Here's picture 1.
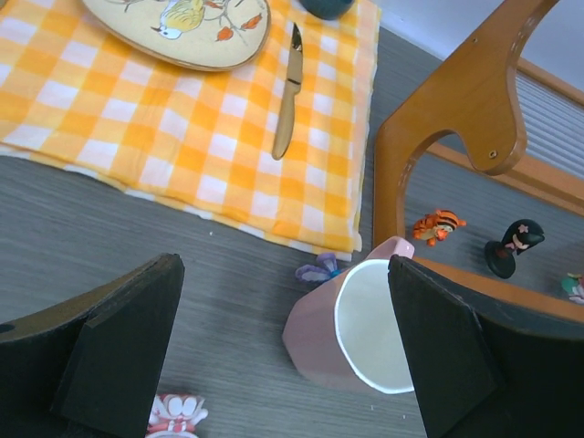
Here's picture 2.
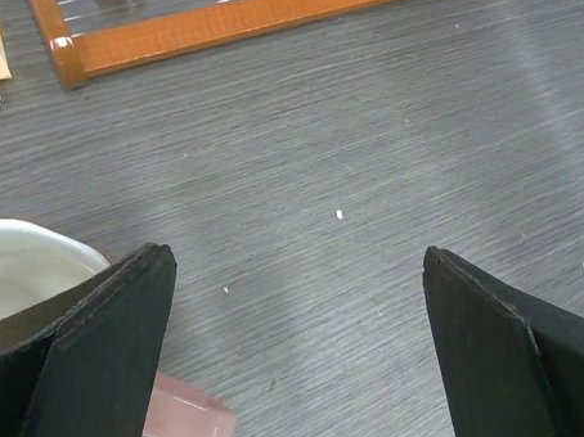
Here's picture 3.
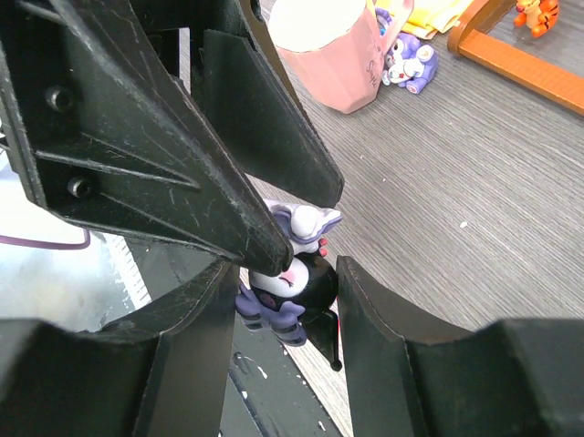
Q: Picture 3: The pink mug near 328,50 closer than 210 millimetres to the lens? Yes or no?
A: No
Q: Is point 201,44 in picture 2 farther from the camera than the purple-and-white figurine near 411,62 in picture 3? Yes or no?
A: No
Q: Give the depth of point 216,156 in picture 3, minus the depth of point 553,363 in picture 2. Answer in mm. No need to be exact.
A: 26 millimetres
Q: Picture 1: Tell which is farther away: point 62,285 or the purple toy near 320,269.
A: The purple toy near 320,269
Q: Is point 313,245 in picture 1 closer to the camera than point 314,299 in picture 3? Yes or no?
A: No
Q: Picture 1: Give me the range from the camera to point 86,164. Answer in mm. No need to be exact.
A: 276 millimetres
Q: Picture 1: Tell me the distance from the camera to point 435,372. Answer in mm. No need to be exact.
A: 104 millimetres
